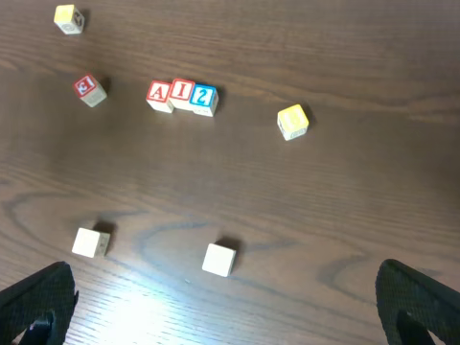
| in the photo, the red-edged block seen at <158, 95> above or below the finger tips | Above. |
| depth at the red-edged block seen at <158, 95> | 16.5 inches. |
